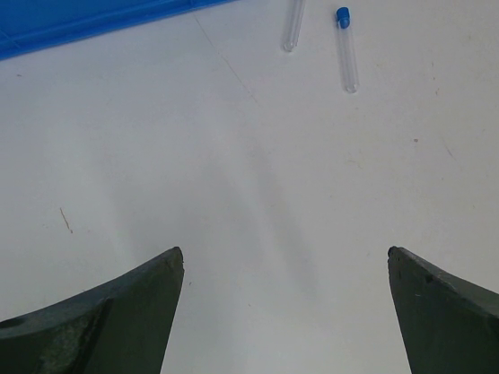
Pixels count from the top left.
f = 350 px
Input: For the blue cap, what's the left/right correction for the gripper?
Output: Right 0.057 meters
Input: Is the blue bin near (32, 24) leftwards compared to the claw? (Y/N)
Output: Y
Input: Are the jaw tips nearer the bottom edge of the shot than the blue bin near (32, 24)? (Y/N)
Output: Y
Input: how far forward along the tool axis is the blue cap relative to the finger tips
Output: 0.297 meters
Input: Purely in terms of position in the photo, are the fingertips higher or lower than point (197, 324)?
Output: Higher
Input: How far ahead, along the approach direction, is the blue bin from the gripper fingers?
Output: 0.239 meters
